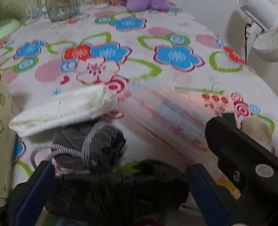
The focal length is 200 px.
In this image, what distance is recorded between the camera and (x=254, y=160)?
0.065 metres

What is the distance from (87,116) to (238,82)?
217 mm

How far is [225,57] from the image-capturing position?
30.5 cm

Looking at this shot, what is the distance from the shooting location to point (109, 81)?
25.5cm

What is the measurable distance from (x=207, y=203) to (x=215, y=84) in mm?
205

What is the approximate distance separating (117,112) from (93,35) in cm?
22.1

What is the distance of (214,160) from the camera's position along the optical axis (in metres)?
0.137

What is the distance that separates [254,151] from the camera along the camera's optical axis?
6.5cm

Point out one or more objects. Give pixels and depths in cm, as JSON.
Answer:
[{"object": "white fan", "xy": [275, 28], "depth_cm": 51.4}]

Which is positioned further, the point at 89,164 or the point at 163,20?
the point at 163,20

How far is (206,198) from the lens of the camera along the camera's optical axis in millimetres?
76

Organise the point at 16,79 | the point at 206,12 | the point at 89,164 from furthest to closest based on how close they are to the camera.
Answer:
the point at 206,12, the point at 16,79, the point at 89,164

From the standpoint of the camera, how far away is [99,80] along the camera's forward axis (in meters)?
0.257

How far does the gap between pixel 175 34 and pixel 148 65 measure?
0.131 meters

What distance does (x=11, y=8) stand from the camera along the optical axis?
19.10 inches

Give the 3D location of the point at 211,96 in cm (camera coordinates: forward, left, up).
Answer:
(18.8, -7.3, 1.6)

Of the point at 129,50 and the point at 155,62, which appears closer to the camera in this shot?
the point at 155,62

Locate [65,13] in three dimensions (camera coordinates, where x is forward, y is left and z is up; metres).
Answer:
(0.436, 0.185, 0.259)
